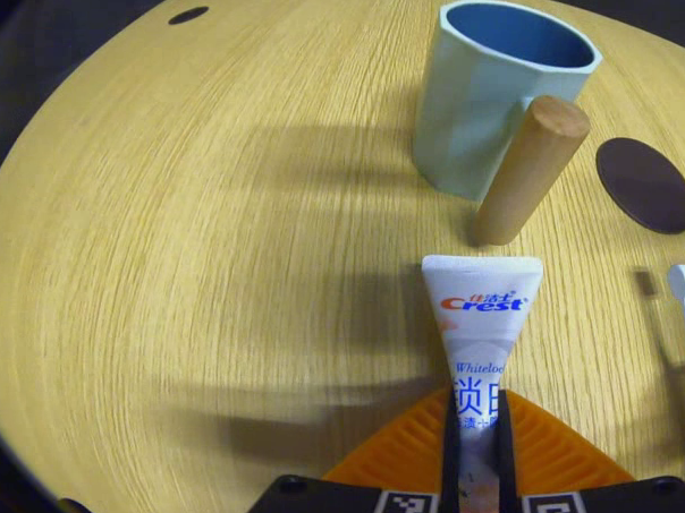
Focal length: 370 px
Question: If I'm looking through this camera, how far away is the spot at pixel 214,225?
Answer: Close to 19.8 centimetres.

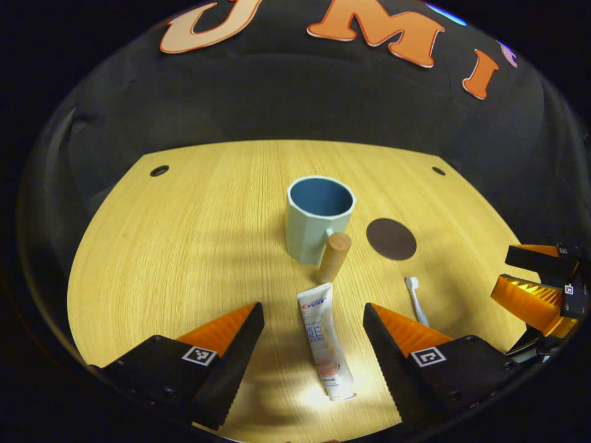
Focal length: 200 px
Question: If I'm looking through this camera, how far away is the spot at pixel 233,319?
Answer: Close to 11.4 centimetres.

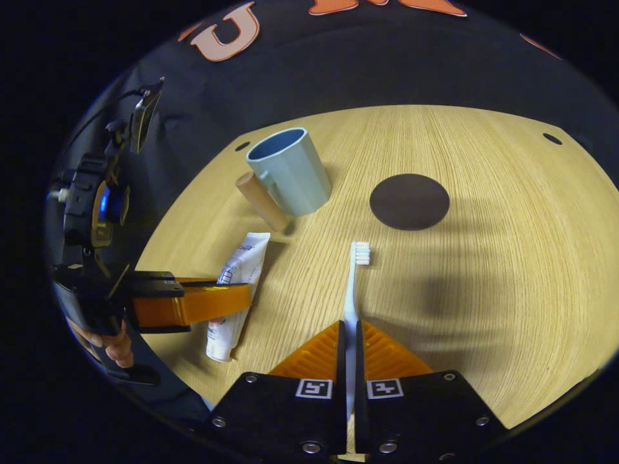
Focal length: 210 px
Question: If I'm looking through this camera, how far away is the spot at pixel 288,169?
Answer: Close to 20.5 centimetres.

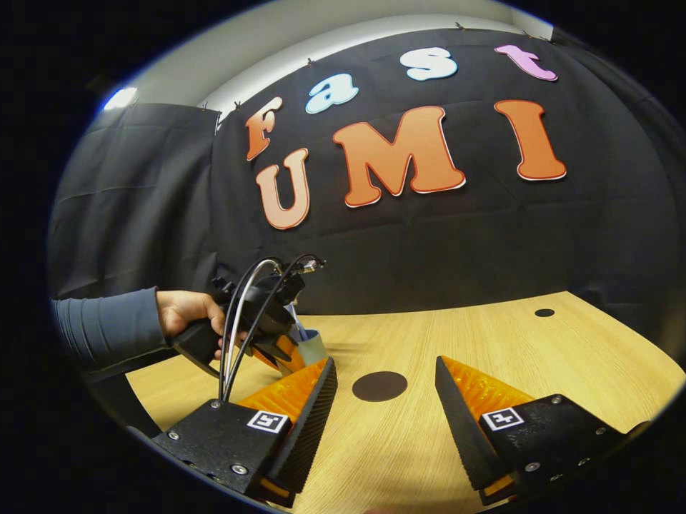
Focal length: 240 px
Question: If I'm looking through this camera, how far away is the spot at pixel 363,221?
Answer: Close to 69.4 centimetres.

